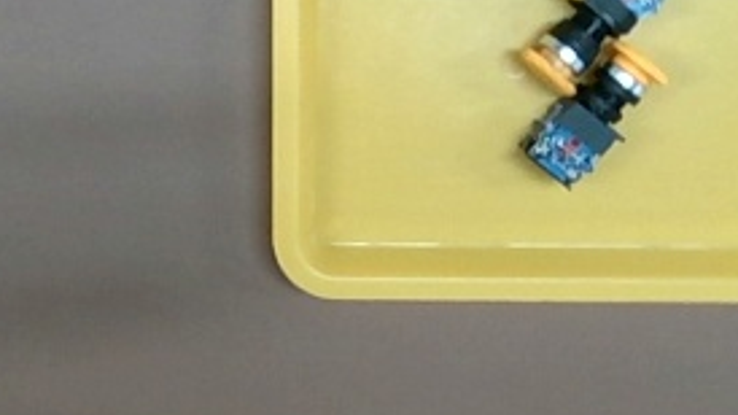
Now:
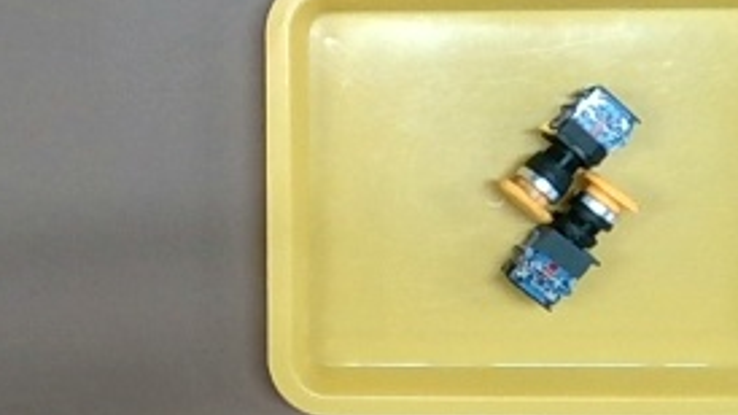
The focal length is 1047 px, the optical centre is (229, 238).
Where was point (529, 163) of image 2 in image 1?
[553, 31]
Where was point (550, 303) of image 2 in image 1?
[570, 180]
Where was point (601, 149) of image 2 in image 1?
[632, 16]
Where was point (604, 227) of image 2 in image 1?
[631, 100]
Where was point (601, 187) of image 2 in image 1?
[630, 57]
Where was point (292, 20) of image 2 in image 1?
out of view
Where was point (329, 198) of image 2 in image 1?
[339, 68]
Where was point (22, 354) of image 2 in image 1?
[16, 233]
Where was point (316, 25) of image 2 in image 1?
out of view
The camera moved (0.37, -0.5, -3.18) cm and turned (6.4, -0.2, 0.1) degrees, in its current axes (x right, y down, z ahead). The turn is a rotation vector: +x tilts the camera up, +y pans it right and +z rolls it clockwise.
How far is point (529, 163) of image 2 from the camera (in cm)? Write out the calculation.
Same point in image 1: (553, 31)
Lens distortion: small
With the camera's turn undone = (553, 31) rotated by (-6.4, 0.2, -0.1) degrees = (552, 150)
Disparity in x = 552 - 529 = 23 px
Pixels from centre = 552 - 229 = 323 px
Depth = (focal length * move right - pixels from centre * move ahead) / disparity = (1047 * 0.37 - 323 * (-3.18)) / 23 = (387.39 - (-1027.14)) / 23 = 1414.53 / 23 = 61.5 cm
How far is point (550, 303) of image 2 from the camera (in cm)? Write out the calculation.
Same point in image 1: (570, 180)
Lens distortion: small
With the camera's turn undone = (570, 180) rotated by (-6.4, 0.2, -0.1) degrees = (574, 296)
Disparity in x = 574 - 550 = 24 px
Pixels from centre = 574 - 229 = 345 px
Depth = (focal length * move right - pixels from centre * move ahead) / disparity = (1047 * 0.37 - 345 * (-3.18)) / 24 = (387.39 - (-1097.1)) / 24 = 1484.49 / 24 = 61.9 cm
